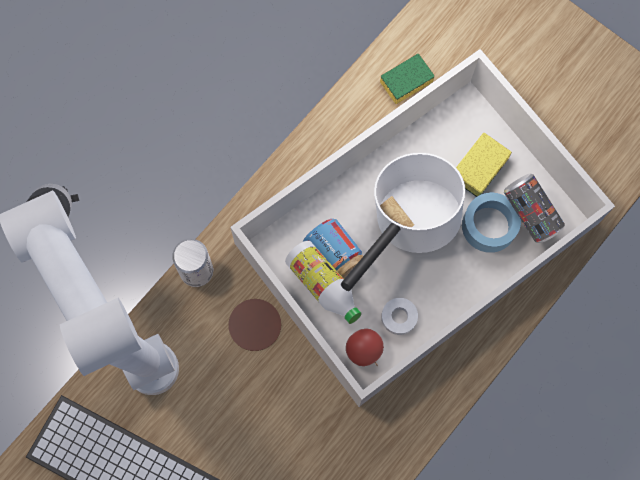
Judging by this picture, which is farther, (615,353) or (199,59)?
(199,59)

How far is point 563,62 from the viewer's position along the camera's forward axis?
7.336 ft

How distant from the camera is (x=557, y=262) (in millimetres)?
2125

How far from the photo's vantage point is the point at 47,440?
6.600 ft

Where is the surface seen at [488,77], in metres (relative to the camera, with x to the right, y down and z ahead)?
(0.331, -0.320, 2.129)

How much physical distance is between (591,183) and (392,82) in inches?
17.58

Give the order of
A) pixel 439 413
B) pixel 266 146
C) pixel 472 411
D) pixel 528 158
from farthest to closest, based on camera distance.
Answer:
pixel 266 146, pixel 472 411, pixel 528 158, pixel 439 413

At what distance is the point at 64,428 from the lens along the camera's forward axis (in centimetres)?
201.5

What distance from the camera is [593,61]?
88.09 inches

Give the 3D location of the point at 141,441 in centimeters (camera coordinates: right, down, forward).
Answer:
(-33.2, 37.5, 201.3)

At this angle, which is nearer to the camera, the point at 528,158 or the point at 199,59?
the point at 528,158

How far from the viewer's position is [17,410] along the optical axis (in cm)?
272.7

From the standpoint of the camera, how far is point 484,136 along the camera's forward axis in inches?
84.64

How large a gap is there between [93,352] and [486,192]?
102.5 centimetres

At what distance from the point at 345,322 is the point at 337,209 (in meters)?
0.23

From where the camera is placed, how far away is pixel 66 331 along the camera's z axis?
4.531ft

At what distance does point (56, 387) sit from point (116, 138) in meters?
0.68
